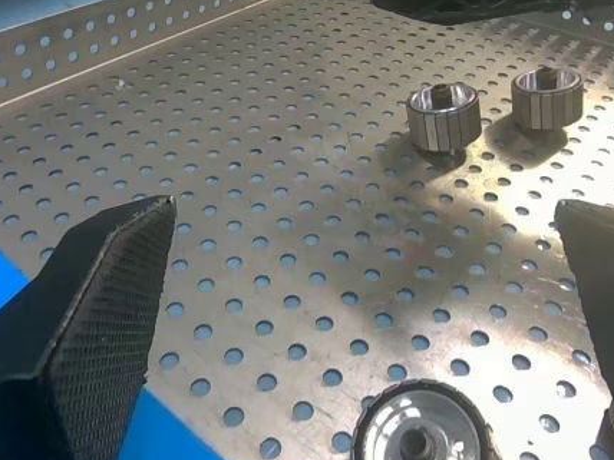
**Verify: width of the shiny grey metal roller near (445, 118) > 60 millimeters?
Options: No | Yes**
No

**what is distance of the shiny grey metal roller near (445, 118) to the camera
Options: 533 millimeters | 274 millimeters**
274 millimeters

